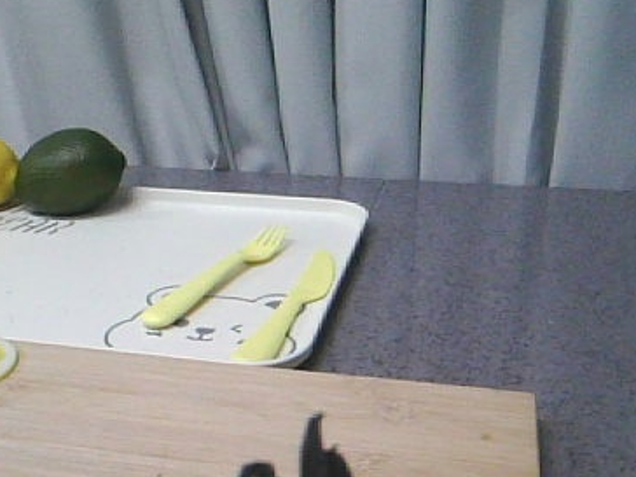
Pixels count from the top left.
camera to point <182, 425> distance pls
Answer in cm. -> The depth is 39.4 centimetres.
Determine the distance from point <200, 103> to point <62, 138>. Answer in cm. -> 15.0 centimetres
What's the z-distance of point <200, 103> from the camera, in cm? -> Around 78.0 centimetres.
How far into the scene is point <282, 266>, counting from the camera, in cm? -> That's 59.5 centimetres.
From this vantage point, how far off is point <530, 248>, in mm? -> The depth is 634 millimetres.
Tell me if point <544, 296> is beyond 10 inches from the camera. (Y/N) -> Y
